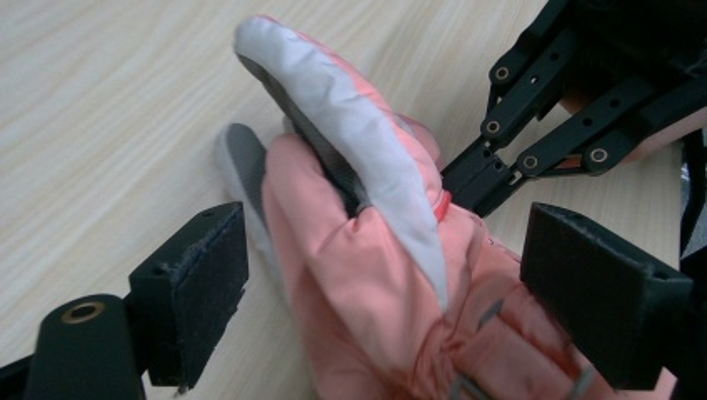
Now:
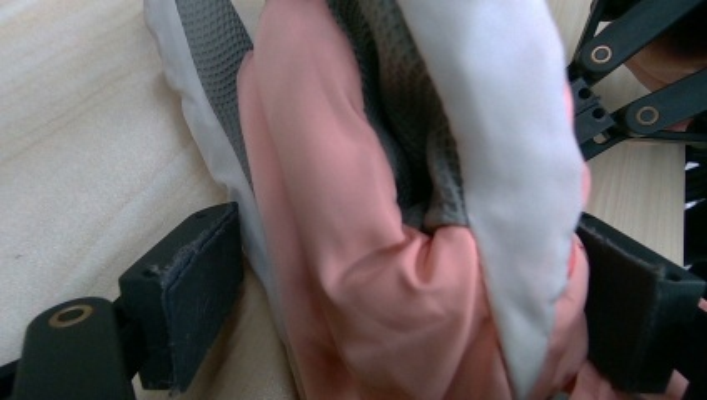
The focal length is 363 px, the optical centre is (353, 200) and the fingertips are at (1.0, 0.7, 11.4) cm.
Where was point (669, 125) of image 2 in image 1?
[553, 166]
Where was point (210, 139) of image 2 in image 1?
[254, 225]
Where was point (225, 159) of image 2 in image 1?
[263, 236]
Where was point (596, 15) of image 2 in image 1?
[491, 97]
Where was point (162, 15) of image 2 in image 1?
[222, 157]
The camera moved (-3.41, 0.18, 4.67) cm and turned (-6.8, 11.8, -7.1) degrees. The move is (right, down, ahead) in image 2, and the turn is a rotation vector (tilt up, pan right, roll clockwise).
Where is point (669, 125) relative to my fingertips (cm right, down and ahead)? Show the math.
In image 1: (553, 166)
Lens distortion: small
Corrected for the turn = (553, 166) rotated by (6.8, -11.8, 7.1) degrees = (471, 146)
Disparity in x = 471 - 669 = -198 px
Pixels from centre = 471 - 353 = 118 px
Depth = (focal length · move right - pixels from centre · move ahead) / disparity = (363 · (-3.41) - 118 · 4.67) / (-198) = (-1237.83 - 551.06) / (-198) = -1788.89 / (-198) = 9.0 cm
Right of the camera = (x - centre x) · depth / focal length = (669 - 353) · 9.0 / 363 = 7.8 cm
Down from the camera = (y - centre y) · depth / focal length = (125 - 200) · 9.0 / 363 = -1.9 cm
From the fingertips = (right, down, depth) - fingertips = (7.8, -1.9, 9.0) - (1.0, 0.7, 11.4) = (6.8, -2.6, -2.4) cm
Would the fingertips close on that exact spot? no
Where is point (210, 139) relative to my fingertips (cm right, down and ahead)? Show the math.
In image 1: (254, 225)
Lens distortion: small
Corrected for the turn = (254, 225) rotated by (6.8, -11.8, 7.1) degrees = (168, 164)
Disparity in x = 168 - 210 = -42 px
Pixels from centre = 168 - 353 = -185 px
Depth = (focal length · move right - pixels from centre · move ahead) / disparity = (363 · (-3.41) - (-185) · 4.67) / (-42) = (-1237.83 - (-863.95)) / (-42) = -373.88 / (-42) = 8.9 cm
Right of the camera = (x - centre x) · depth / focal length = (210 - 353) · 8.9 / 363 = -3.5 cm
Down from the camera = (y - centre y) · depth / focal length = (139 - 200) · 8.9 / 363 = -1.5 cm
From the fingertips = (right, down, depth) - fingertips = (-3.5, -1.5, 8.9) - (1.0, 0.7, 11.4) = (-4.5, -2.2, -2.5) cm
Would the fingertips close on that exact spot? no
